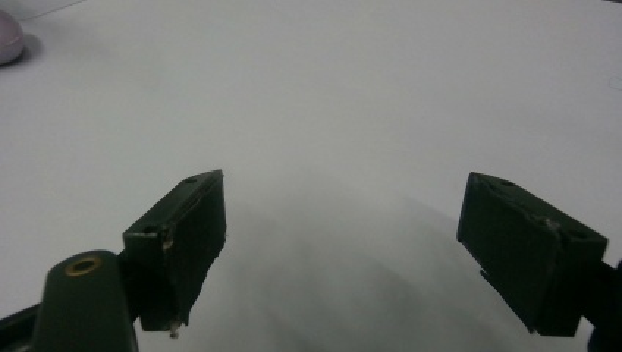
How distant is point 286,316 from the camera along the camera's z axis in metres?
0.121

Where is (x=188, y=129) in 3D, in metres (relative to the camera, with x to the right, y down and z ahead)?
(-0.071, -0.027, 0.185)

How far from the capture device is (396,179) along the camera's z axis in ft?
0.538

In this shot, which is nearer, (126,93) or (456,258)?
(456,258)

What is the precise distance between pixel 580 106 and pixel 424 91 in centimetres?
9.8

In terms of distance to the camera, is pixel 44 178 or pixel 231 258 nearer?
pixel 231 258

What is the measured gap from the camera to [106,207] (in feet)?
0.491

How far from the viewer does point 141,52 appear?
0.236m

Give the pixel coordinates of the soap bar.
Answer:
(6, 37)

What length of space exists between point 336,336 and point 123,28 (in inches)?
10.99

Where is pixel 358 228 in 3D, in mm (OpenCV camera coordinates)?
(22, 24, 146)

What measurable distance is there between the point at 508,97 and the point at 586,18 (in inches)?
6.42

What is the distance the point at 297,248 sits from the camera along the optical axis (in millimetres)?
139

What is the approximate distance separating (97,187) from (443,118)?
0.195 metres

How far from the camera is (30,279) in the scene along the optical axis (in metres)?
0.127

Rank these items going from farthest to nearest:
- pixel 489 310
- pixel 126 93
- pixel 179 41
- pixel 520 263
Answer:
pixel 179 41, pixel 126 93, pixel 489 310, pixel 520 263

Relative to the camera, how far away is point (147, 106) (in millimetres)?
197

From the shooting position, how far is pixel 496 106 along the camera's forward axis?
7.99 inches
